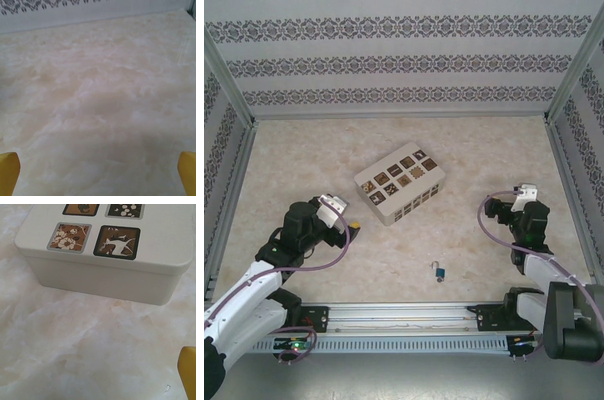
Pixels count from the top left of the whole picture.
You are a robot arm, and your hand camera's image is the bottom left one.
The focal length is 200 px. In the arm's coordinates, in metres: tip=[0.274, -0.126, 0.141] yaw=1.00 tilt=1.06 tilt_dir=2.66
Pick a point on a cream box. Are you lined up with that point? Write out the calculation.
Cream box: pixel (122, 275)
Where the gripper would land if it went straight down: (99, 388)
Error right in the picture ≈ 0.031 m
Error up in the picture ≈ 0.094 m
Picture right, in the arm's axes = (cos(yaw), sin(yaw)) = (cos(1.00), sin(1.00)) = (0.540, 0.841)
Picture up, in the arm's axes = (-sin(yaw), cos(yaw)) = (-0.841, 0.540)
Move = error right × picture right + error up × picture up = 0.031 × (0.540, 0.841) + 0.094 × (-0.841, 0.540) = (-0.062, 0.077) m
New position = tip + move = (0.274, -0.126) + (-0.062, 0.077) = (0.212, -0.049) m
Length of the move = √((-0.062)² + 0.077²) = 0.099 m
Lined up (within 0.02 m)? 0.099 ≥ 0.02, so no
